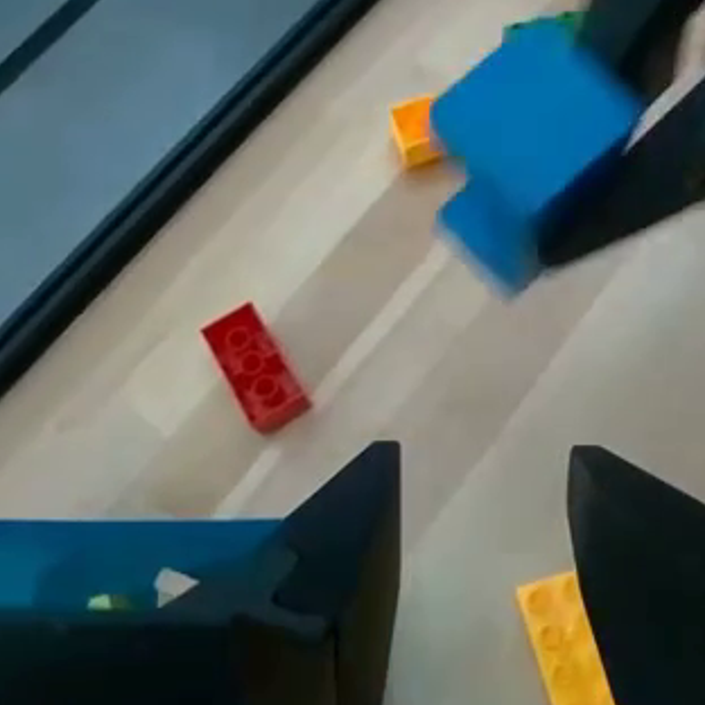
Q: Can you estimate how long the red brick is?
a) 6.9 cm
b) 14.8 cm
c) 3.2 cm
A: a
Q: What does the red brick measure across?
a) 1.0 cm
b) 1.8 cm
c) 3.3 cm
d) 5.9 cm
A: c
Q: How far apart, point to point, are the teal tray at (100, 561) and the red brick at (256, 369)?
a) 11.9 cm
b) 6.1 cm
A: a
